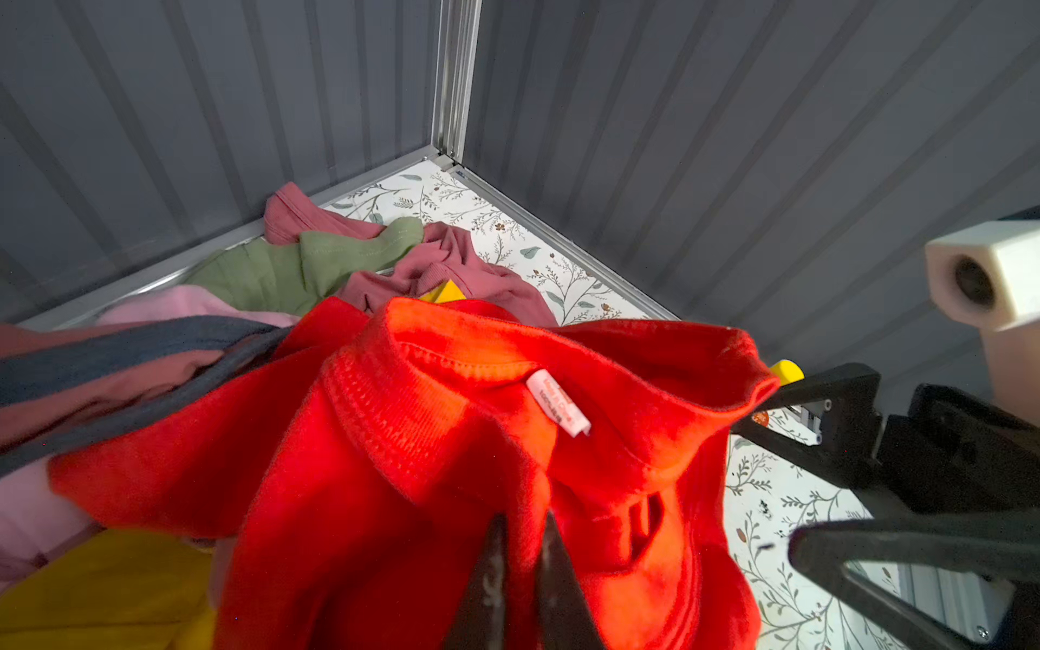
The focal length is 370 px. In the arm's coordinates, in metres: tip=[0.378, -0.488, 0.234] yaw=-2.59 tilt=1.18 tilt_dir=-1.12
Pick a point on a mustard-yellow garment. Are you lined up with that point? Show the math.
Mustard-yellow garment: pixel (121, 594)
Spot straight below the gripper: (517, 535)
Error right in the image ≈ -0.149 m
Error up in the image ≈ -0.001 m
Image right, in the arm's axes = (cos(yaw), sin(yaw)) = (cos(-2.59), sin(-2.59)) = (-0.852, -0.524)
Image up, in the arm's axes = (-sin(yaw), cos(yaw)) = (0.524, -0.852)
Move = error right × image right + error up × image up = -0.149 × (-0.852, -0.524) + (-0.001) × (0.524, -0.852) = (0.126, 0.079) m
New position = tip + move = (0.378, -0.488) + (0.126, 0.079) = (0.504, -0.409) m
Distance to move = √(0.126² + 0.079²) = 0.149 m
Lined up (within 0.02 m)? 0.149 ≥ 0.02, so no
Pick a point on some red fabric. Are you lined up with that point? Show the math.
Red fabric: pixel (363, 452)
Spot straight below the gripper: (517, 535)
Error right in the image ≈ -0.042 m
Error up in the image ≈ 0.016 m
Image right, in the arm's axes = (cos(yaw), sin(yaw)) = (cos(-2.59), sin(-2.59)) = (-0.852, -0.524)
Image up, in the arm's axes = (-sin(yaw), cos(yaw)) = (0.524, -0.852)
Move = error right × image right + error up × image up = -0.042 × (-0.852, -0.524) + 0.016 × (0.524, -0.852) = (0.044, 0.008) m
New position = tip + move = (0.378, -0.488) + (0.044, 0.008) = (0.422, -0.480) m
Distance to move = √(0.044² + 0.008²) = 0.045 m
Lined up (within 0.02 m)? 0.045 ≥ 0.02, so no
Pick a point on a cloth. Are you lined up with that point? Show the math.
Cloth: pixel (261, 276)
Spot straight below the gripper: (517, 535)
Error right in the image ≈ -0.197 m
Error up in the image ≈ 0.227 m
Image right, in the arm's axes = (cos(yaw), sin(yaw)) = (cos(-2.59), sin(-2.59)) = (-0.852, -0.524)
Image up, in the arm's axes = (-sin(yaw), cos(yaw)) = (0.524, -0.852)
Move = error right × image right + error up × image up = -0.197 × (-0.852, -0.524) + 0.227 × (0.524, -0.852) = (0.287, -0.090) m
New position = tip + move = (0.378, -0.488) + (0.287, -0.090) = (0.665, -0.578) m
Distance to move = √(0.287² + (-0.090)²) = 0.301 m
Lined up (within 0.02 m)? 0.301 ≥ 0.02, so no
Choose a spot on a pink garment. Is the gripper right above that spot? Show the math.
Pink garment: pixel (182, 301)
Spot straight below the gripper: (517, 535)
Error right in the image ≈ -0.215 m
Error up in the image ≈ 0.163 m
Image right, in the arm's axes = (cos(yaw), sin(yaw)) = (cos(-2.59), sin(-2.59)) = (-0.852, -0.524)
Image up, in the arm's axes = (-sin(yaw), cos(yaw)) = (0.524, -0.852)
Move = error right × image right + error up × image up = -0.215 × (-0.852, -0.524) + 0.163 × (0.524, -0.852) = (0.269, -0.026) m
New position = tip + move = (0.378, -0.488) + (0.269, -0.026) = (0.647, -0.514) m
Distance to move = √(0.269² + (-0.026)²) = 0.270 m
Lined up (within 0.02 m)? 0.270 ≥ 0.02, so no
